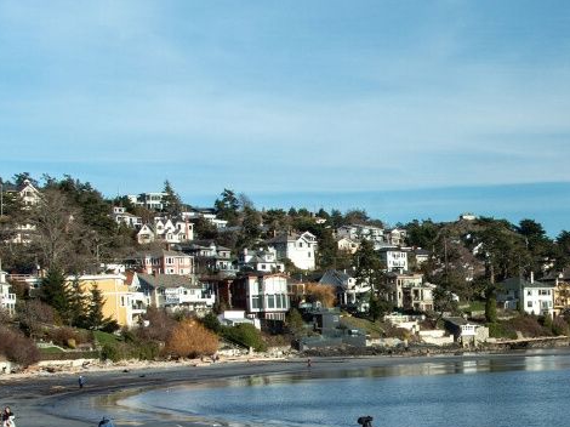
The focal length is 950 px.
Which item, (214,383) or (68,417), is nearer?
(68,417)

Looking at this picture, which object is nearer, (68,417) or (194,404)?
(68,417)

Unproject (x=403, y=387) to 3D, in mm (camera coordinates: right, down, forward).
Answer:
(8878, 13082, 71093)

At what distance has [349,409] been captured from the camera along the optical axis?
54401 mm

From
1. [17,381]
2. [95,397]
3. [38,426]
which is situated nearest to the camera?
[38,426]

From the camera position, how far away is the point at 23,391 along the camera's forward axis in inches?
2640

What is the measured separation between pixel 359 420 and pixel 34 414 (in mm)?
19611

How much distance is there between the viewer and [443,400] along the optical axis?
5896 cm

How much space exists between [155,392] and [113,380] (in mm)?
11886

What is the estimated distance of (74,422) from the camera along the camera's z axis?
46.4 metres

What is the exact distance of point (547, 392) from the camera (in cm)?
6338

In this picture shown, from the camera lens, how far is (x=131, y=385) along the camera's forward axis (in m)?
74.4

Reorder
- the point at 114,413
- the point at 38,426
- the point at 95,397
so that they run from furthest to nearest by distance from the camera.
1. the point at 95,397
2. the point at 114,413
3. the point at 38,426

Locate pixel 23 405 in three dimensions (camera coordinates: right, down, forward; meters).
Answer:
(-15.66, 11.52, 55.99)

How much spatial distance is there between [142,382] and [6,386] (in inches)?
434

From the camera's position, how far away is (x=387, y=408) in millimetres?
54688

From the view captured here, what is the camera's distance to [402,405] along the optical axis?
56092mm

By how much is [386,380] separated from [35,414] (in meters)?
36.4

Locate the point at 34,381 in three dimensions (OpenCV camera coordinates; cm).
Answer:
(-2045, 1372, 7637)

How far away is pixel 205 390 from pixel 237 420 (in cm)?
2369

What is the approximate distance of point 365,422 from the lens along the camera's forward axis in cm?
4053

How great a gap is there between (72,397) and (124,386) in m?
10.4

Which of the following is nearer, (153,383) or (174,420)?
(174,420)
